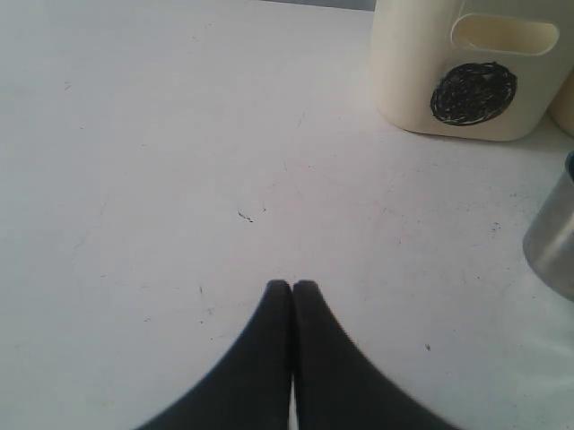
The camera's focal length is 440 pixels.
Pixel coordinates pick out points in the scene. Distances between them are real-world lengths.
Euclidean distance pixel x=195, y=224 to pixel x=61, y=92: 18.1 centimeters
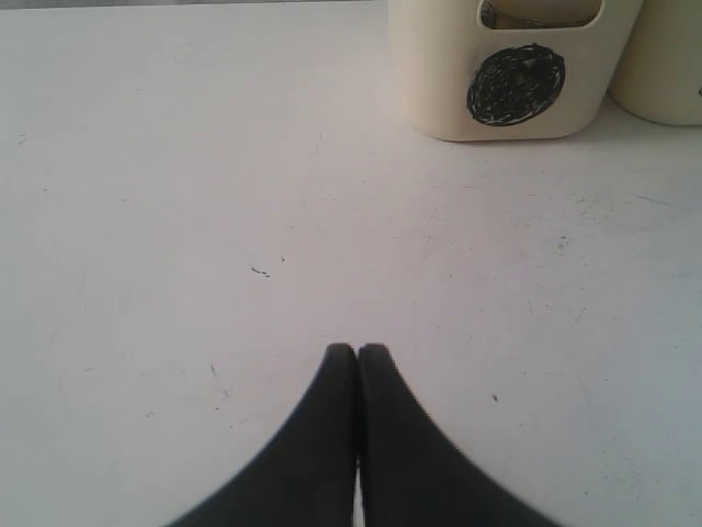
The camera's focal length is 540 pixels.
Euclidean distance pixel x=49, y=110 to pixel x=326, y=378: 44.3 centimeters
